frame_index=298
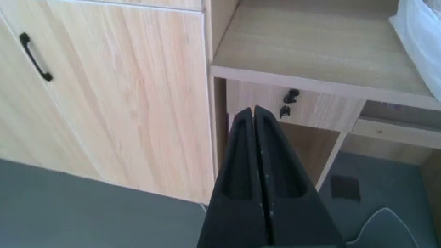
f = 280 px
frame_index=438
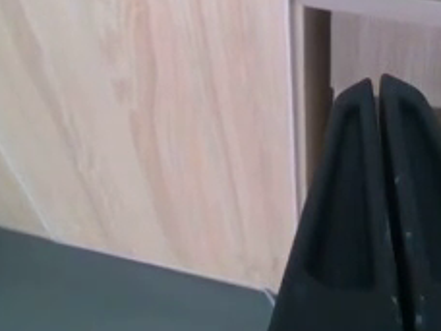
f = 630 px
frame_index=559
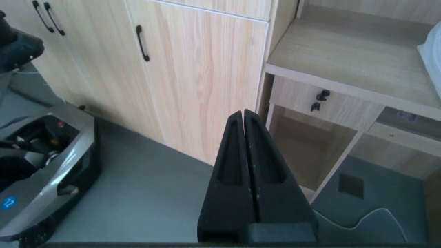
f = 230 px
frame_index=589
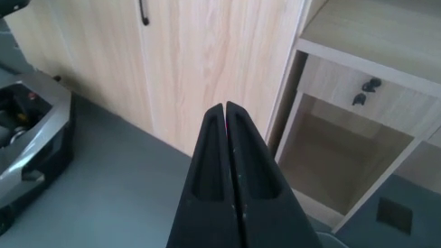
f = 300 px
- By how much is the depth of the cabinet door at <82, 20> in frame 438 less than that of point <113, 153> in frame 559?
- 45.5 cm
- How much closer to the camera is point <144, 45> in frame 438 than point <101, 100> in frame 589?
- 48.9 cm
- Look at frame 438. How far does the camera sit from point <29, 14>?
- around 65.9 cm
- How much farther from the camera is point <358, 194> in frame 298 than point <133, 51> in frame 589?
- 16.5 cm
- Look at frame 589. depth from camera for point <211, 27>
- around 67.1 cm
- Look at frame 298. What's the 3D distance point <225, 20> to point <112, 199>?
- around 74.2 cm
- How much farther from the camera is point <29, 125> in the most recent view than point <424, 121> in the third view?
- 41.7 cm
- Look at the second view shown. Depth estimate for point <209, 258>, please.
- around 93.7 cm
